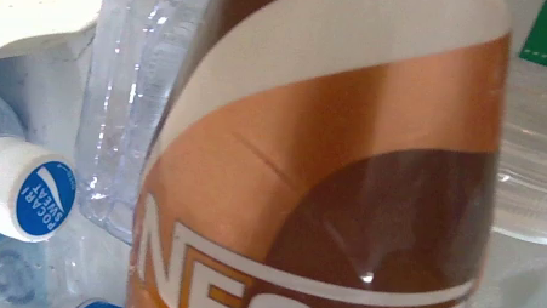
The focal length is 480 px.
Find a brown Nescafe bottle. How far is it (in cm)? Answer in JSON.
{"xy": [313, 220], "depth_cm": 5.3}
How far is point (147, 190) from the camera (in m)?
0.066
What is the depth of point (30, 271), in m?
0.195
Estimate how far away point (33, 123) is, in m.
0.187
